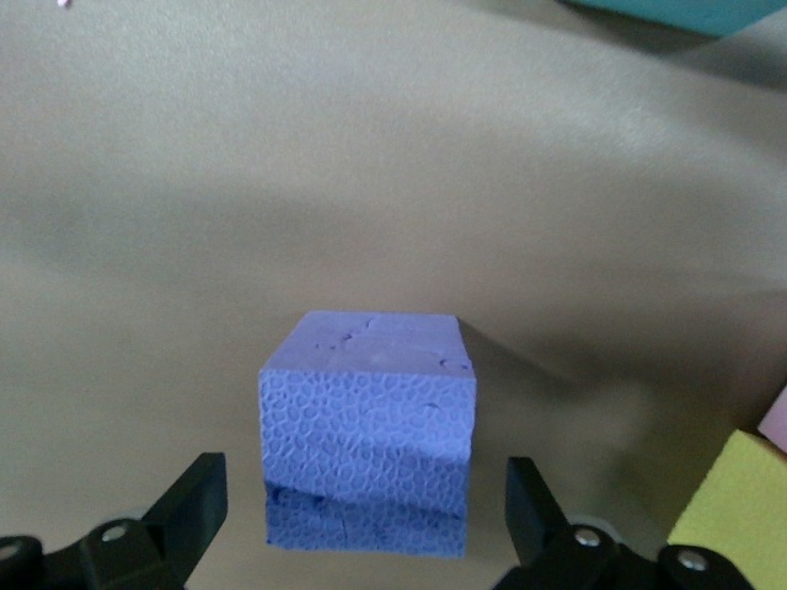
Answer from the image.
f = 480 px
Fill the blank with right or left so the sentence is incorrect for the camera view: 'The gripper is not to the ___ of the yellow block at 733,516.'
left
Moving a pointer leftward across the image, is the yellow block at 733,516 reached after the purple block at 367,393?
no
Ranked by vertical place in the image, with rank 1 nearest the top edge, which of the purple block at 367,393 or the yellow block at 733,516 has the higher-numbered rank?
the yellow block
